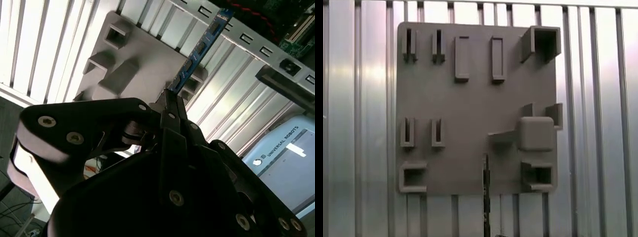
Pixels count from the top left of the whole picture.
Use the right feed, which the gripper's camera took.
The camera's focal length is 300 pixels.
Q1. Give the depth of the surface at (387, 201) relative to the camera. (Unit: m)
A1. 0.361 meters

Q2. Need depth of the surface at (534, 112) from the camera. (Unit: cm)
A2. 35.3 centimeters

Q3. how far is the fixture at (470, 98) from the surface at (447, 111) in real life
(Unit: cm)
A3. 3.2 centimeters

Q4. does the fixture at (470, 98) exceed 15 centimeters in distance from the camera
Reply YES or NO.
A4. YES

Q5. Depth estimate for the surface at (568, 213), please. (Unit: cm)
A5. 39.6 centimeters

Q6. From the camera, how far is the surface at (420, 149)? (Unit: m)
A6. 0.367 meters

